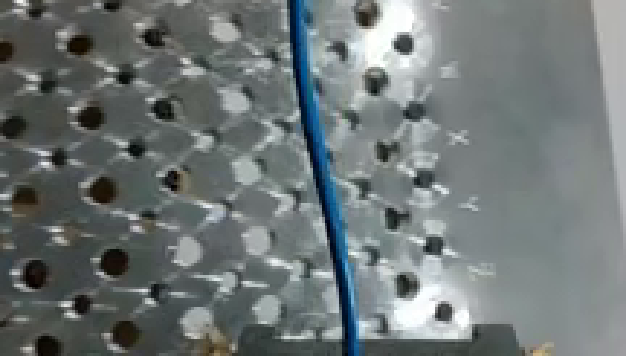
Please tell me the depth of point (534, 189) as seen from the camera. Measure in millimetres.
roughly 261 mm
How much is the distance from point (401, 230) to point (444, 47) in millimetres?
roughly 56 mm
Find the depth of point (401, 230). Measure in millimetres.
roughly 252 mm
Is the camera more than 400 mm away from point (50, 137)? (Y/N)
N
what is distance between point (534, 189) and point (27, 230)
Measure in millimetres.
roughly 145 mm
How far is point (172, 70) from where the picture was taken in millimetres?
roughly 246 mm
